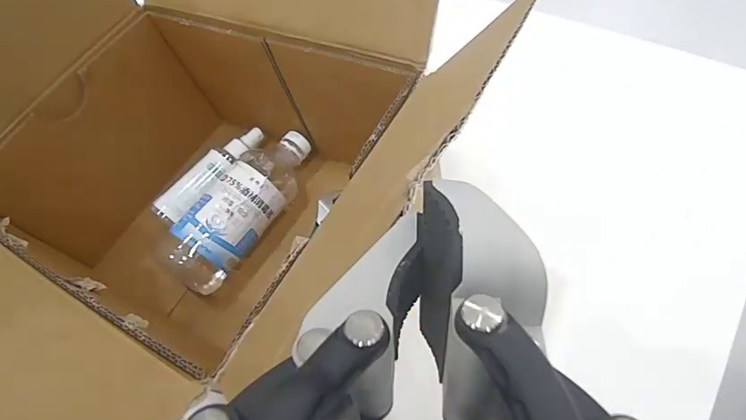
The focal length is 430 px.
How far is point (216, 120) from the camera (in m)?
0.50
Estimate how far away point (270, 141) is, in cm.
48.7
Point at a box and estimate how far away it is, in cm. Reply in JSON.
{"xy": [24, 84], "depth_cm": 34.1}
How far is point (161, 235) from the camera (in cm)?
45.4
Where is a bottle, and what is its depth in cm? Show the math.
Location: (250, 190)
Edges: (178, 277), (299, 134)
Span in the image = √((299 − 178)² + (277 − 134)²) = 187 px
Real span ≈ 17.3 cm
Distance from the camera = focal length × real span ÷ span in the image = 430 × 17.3 ÷ 187 = 39.8 cm
